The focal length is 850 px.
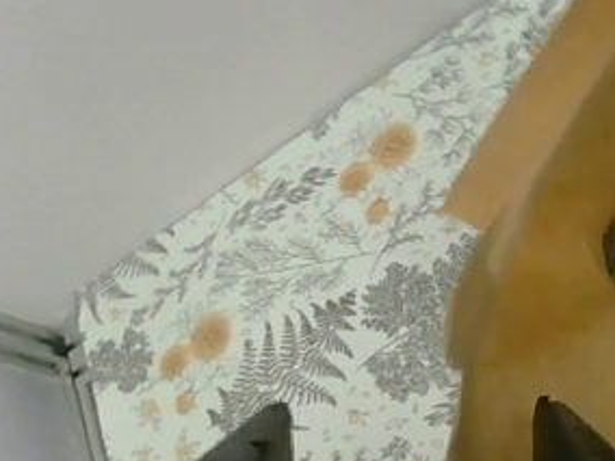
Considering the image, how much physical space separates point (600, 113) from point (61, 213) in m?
0.657

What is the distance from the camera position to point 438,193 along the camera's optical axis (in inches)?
25.08

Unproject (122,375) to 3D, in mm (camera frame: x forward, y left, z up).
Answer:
(749, 158, -126)

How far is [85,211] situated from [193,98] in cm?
14.1

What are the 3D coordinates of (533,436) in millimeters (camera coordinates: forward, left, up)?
(140, -39, -35)

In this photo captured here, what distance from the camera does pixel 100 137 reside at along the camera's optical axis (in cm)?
68.4

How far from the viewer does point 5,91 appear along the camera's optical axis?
628 mm

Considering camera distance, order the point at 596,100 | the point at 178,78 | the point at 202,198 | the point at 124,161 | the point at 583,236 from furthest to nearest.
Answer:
the point at 202,198 > the point at 124,161 > the point at 178,78 > the point at 583,236 > the point at 596,100

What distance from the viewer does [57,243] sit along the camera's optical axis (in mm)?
760

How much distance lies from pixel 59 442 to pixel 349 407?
320 millimetres

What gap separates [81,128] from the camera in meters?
0.671

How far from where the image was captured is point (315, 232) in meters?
0.689

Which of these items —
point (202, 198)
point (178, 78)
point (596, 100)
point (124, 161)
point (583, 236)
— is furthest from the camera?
point (202, 198)

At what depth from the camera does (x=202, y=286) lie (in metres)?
0.735

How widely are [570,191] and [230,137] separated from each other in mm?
599

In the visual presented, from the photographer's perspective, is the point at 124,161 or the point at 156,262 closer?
the point at 124,161

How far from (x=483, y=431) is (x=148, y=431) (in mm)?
604

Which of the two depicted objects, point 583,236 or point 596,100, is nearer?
point 596,100

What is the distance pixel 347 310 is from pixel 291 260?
7.3cm

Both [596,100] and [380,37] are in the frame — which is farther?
[380,37]

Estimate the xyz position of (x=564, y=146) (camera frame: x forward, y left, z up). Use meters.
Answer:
(0.127, -0.039, 0.013)

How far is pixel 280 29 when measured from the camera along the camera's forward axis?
65.4 cm

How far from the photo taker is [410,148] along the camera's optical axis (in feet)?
2.190
